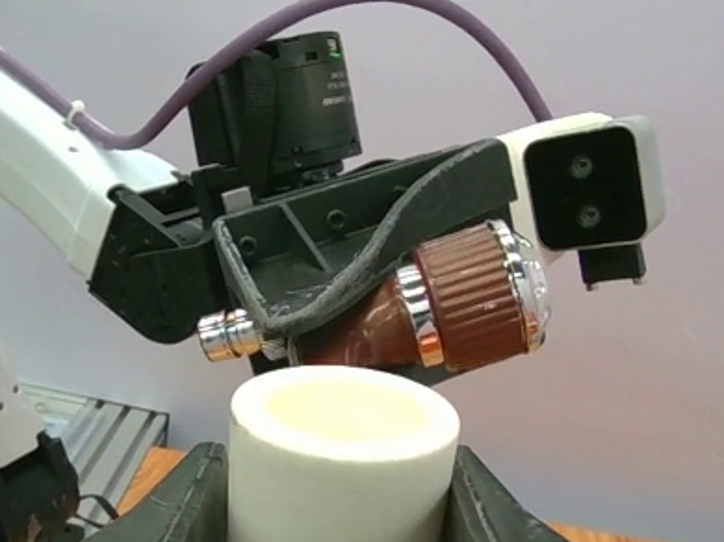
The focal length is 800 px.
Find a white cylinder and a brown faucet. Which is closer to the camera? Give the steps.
White cylinder: at (342, 496), depth ≈ 10.5 cm
Brown faucet: at (427, 316), depth ≈ 20.7 cm
Compare the depths: 10.5 < 20.7
Closer: white cylinder
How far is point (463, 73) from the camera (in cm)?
69.4
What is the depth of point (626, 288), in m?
0.765
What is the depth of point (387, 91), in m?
0.706
